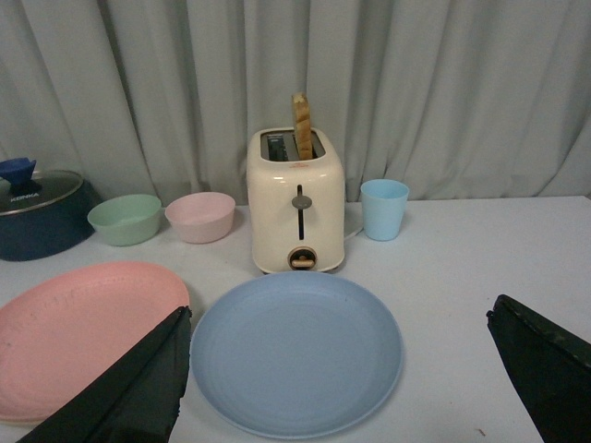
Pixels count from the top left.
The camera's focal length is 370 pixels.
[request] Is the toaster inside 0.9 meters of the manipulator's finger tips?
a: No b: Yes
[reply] b
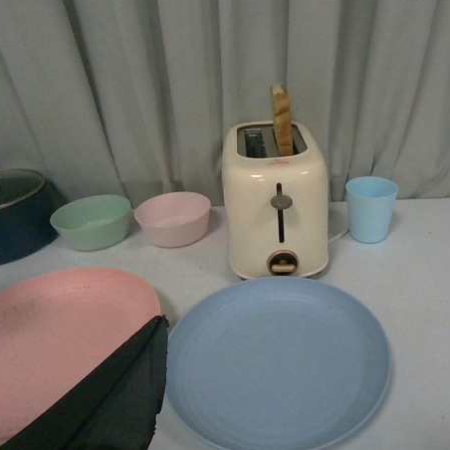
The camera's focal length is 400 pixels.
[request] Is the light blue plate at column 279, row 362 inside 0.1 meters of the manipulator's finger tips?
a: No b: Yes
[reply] a
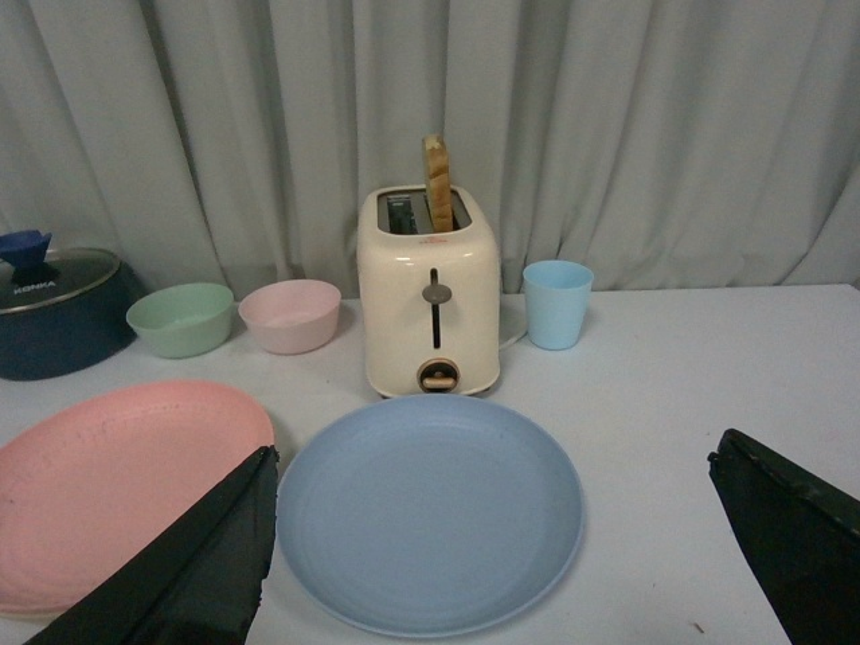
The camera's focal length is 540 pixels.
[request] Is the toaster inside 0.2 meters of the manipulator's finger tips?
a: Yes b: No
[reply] b
